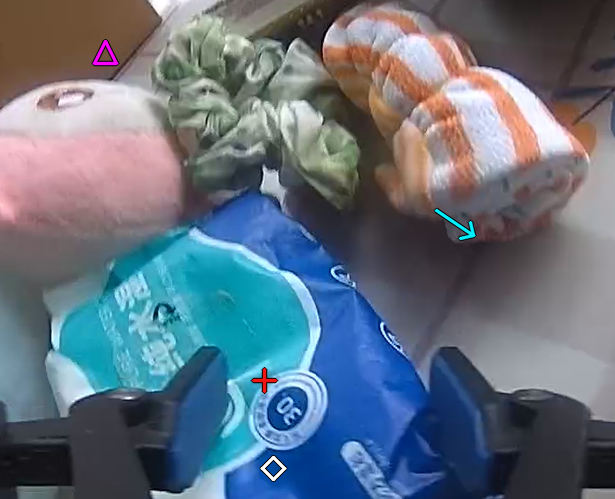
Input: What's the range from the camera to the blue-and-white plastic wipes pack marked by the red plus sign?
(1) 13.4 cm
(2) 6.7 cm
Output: (1)
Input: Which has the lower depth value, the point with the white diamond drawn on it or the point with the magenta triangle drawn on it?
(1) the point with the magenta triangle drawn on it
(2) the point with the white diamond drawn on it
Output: (2)
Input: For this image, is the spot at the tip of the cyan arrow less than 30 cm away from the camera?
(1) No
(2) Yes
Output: (2)
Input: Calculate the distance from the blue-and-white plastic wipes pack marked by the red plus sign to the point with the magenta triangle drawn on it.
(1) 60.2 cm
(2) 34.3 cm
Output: (2)
